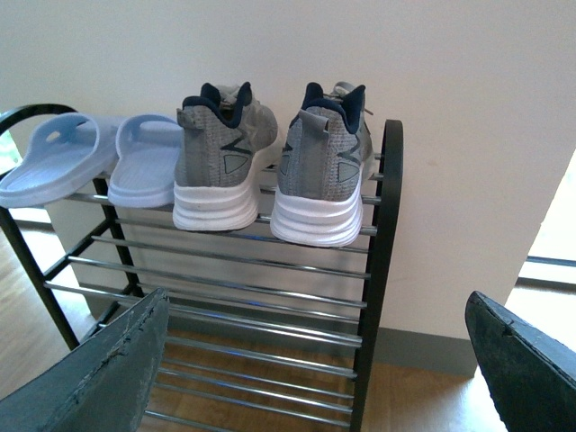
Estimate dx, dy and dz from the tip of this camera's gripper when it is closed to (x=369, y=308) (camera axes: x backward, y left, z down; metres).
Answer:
(-0.284, -0.079, 0.072)

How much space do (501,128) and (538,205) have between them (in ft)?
0.473

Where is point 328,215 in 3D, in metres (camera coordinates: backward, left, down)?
(-0.313, -0.035, -0.004)

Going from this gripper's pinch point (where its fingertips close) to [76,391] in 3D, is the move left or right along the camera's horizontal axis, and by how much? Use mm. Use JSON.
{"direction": "left", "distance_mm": 45}

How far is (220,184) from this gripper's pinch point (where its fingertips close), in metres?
0.251

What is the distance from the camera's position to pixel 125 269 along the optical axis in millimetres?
710

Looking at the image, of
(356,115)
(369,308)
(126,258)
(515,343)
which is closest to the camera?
(515,343)

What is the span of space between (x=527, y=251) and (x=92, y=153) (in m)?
0.664

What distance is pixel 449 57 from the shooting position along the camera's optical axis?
0.460 metres

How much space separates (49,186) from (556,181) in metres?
0.672

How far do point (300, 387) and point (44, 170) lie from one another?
2.030 ft

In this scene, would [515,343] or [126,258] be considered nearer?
[515,343]

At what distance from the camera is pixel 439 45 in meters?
0.455

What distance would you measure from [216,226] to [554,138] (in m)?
0.474

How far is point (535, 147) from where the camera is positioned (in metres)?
0.499

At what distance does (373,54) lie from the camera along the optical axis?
0.474m

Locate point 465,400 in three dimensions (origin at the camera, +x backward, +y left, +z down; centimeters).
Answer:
(-75.2, -37.6, 38.1)

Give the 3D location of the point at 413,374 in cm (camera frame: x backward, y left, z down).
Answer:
(-79.6, -28.0, 34.6)

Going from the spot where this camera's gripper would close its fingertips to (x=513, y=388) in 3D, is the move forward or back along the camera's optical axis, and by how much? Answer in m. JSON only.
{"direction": "back", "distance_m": 0.021}

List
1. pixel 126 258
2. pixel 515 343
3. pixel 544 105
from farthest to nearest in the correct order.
pixel 126 258 > pixel 544 105 > pixel 515 343

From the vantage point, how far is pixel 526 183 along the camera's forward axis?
1.731 ft

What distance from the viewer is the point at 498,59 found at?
451 mm

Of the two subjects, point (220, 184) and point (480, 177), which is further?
point (480, 177)

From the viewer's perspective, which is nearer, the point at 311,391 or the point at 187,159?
the point at 187,159

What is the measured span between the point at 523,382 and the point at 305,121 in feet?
0.812

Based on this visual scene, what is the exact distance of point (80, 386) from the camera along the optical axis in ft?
0.207

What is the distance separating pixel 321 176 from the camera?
302 mm
